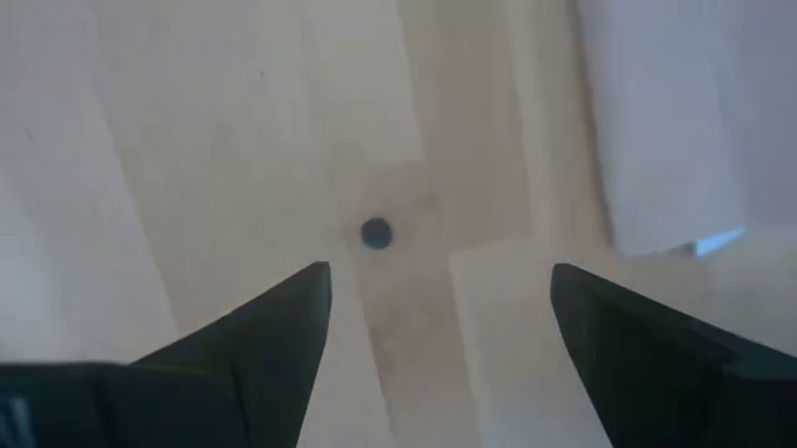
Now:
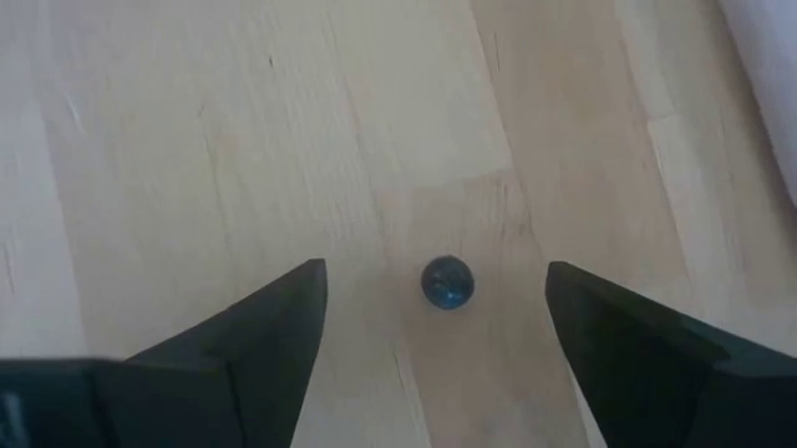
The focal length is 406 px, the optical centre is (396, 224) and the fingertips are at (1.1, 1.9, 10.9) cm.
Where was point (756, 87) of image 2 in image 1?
[594, 92]
